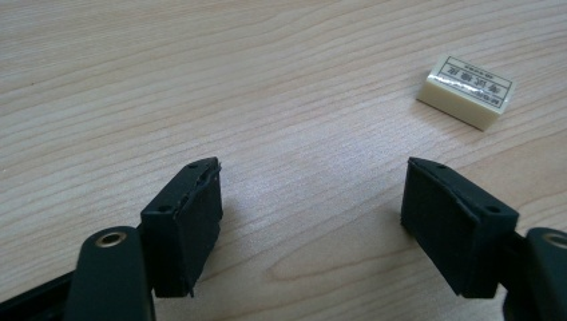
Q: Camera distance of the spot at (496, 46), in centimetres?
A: 15.1 centimetres
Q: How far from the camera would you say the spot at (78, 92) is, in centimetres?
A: 13.7 centimetres
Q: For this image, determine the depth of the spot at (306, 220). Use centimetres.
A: 10.6 centimetres
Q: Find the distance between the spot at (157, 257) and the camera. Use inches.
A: 2.6 inches
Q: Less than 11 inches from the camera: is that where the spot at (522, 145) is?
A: Yes
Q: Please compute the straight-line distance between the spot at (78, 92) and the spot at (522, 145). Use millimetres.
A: 200 millimetres
